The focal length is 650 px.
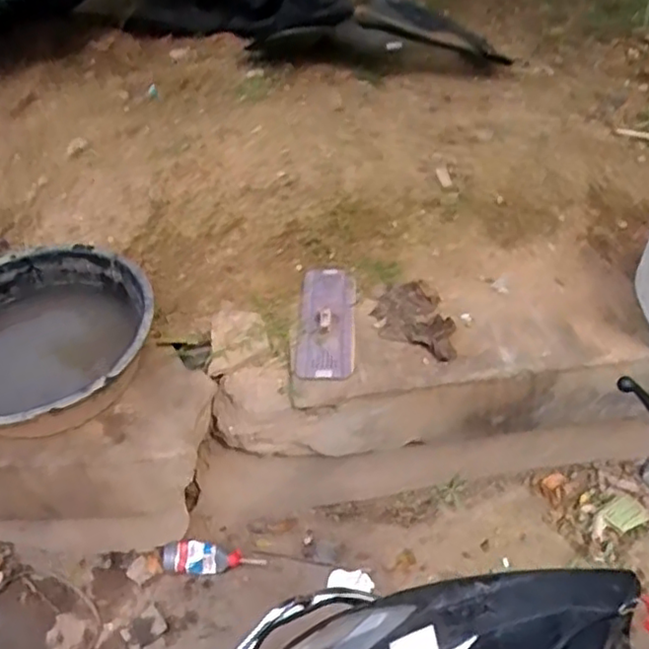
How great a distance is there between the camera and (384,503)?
5.308 ft

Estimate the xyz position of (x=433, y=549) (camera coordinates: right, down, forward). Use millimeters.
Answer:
(259, 536, 1540)

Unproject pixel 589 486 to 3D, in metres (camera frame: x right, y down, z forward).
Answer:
(0.664, 0.407, 1.626)

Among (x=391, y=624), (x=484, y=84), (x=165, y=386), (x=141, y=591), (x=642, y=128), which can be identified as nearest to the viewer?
(x=391, y=624)

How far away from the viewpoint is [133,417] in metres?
1.229

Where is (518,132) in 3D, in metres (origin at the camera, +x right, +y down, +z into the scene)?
(0.484, -0.479, 1.619)

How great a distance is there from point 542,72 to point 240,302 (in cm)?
117.0

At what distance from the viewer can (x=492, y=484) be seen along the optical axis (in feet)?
5.384

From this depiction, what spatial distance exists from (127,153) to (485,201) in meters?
0.918

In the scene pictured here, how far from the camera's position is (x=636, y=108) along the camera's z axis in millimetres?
1736

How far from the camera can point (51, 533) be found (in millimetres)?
1528

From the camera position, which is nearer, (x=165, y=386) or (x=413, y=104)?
(x=165, y=386)

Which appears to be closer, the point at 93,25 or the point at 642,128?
the point at 642,128

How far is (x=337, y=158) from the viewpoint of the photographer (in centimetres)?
163.7

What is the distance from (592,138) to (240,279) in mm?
944

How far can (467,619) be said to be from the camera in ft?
2.082

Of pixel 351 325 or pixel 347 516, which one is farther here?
pixel 347 516

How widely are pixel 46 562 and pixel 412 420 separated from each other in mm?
909

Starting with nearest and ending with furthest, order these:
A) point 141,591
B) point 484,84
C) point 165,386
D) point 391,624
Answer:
point 391,624 → point 165,386 → point 141,591 → point 484,84

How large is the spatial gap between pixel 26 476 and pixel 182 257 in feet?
1.959

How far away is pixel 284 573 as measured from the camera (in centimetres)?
152.3

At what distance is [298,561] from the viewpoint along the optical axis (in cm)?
152.8

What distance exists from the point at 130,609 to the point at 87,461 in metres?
0.468
